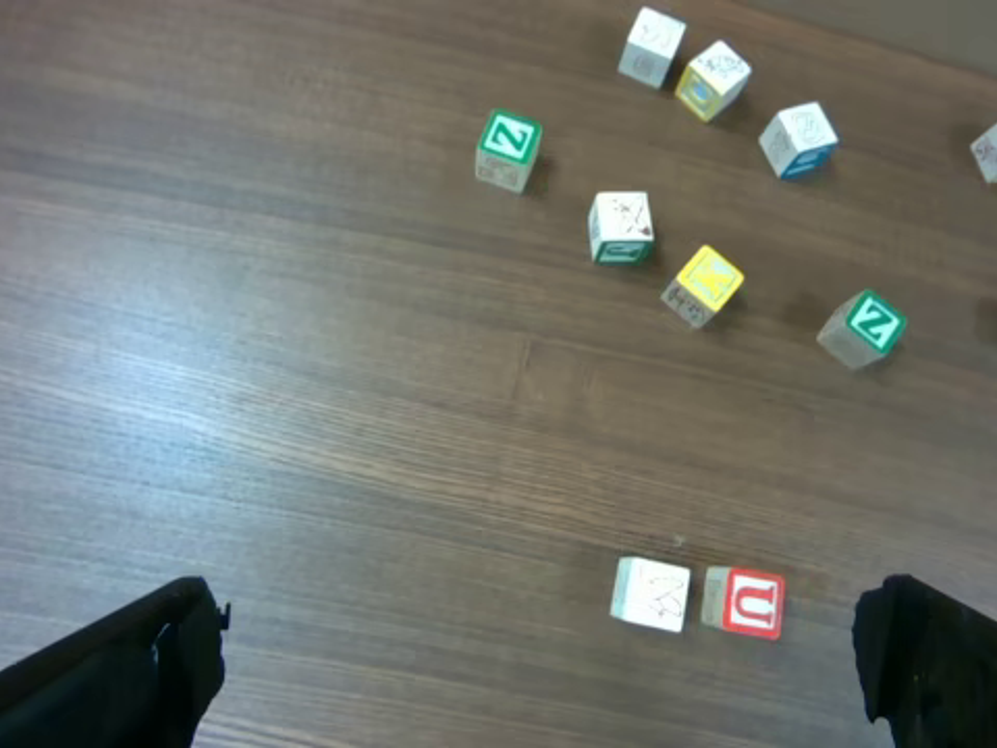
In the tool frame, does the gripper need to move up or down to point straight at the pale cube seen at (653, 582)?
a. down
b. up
a. down
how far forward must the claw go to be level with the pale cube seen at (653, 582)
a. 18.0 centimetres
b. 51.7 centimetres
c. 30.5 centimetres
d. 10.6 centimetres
a. 18.0 centimetres
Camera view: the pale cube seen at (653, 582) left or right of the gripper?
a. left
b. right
b. right
